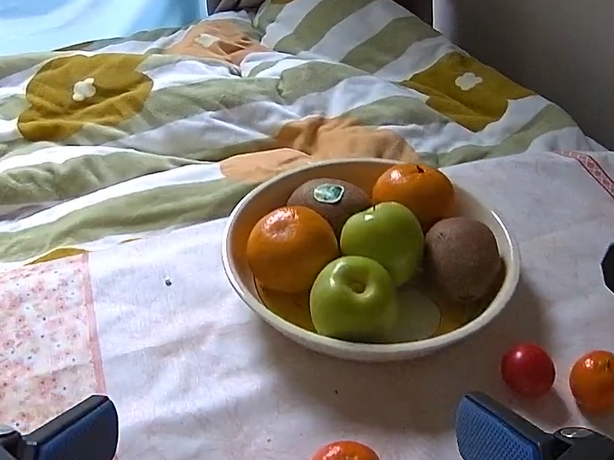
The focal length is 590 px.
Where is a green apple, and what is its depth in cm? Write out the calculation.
Position in the image: (355, 293)
Opposite edges: (309, 298), (396, 298)
Size in pixels = 396 - 309 = 87 px
Real size ≈ 5.0 cm
Depth = focal length * real size / size in pixels = 590 * 5.0 / 87 = 33.9 cm
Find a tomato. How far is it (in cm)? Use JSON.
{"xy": [529, 374], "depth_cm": 31.6}
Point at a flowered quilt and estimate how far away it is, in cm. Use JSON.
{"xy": [23, 158], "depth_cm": 86.8}
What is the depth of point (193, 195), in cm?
77.2
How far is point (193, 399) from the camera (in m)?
0.337
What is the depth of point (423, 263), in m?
0.379
